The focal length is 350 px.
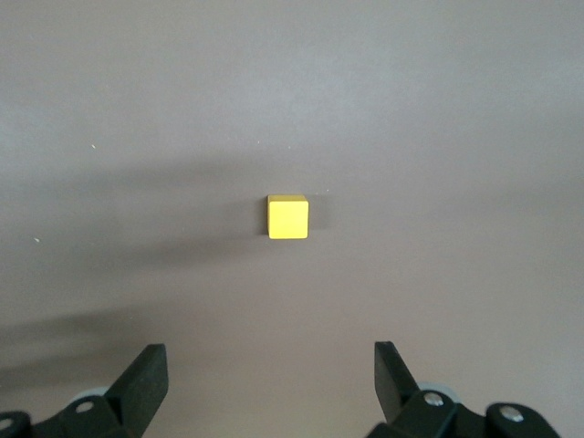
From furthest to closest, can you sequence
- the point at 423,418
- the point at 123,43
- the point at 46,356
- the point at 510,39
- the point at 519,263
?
1. the point at 519,263
2. the point at 46,356
3. the point at 510,39
4. the point at 123,43
5. the point at 423,418

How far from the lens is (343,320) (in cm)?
55.3

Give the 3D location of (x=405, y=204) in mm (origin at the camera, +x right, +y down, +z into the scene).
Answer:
(163, -23, 516)

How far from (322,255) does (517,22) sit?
1.349 ft

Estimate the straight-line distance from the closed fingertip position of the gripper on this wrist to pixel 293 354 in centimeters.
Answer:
42.3

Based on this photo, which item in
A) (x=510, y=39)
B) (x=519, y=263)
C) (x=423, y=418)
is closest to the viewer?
(x=423, y=418)

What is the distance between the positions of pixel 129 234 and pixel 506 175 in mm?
552

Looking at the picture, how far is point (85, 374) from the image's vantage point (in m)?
0.528

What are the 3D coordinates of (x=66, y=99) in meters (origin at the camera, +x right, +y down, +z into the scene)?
(-0.283, -0.150, 0.433)

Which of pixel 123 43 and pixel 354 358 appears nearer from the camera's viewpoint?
pixel 123 43

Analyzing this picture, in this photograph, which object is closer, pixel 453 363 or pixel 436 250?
pixel 436 250

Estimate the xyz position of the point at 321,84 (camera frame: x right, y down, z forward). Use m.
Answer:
(0.036, -0.178, 0.462)

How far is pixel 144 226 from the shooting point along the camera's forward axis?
48.3 cm

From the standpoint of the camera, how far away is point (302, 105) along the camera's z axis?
46.6cm

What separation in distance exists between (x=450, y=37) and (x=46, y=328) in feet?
2.266

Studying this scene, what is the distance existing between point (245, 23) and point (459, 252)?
445mm

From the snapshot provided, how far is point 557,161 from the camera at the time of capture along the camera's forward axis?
52.5cm

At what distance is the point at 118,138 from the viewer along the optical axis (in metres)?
0.451

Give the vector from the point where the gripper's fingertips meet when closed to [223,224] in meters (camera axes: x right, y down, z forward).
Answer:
(-0.089, -0.055, 0.330)

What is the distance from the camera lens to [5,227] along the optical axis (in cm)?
46.2

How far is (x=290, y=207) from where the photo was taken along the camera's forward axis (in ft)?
1.497

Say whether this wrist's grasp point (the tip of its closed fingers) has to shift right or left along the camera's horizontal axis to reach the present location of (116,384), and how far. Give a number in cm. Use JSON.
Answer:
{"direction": "left", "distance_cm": 4.9}

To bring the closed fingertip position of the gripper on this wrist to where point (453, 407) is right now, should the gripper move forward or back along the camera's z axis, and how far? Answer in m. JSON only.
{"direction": "back", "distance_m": 0.063}

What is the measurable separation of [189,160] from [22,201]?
0.223 m

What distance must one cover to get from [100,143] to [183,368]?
0.349m

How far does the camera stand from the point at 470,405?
0.624 meters

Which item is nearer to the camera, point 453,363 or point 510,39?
point 510,39
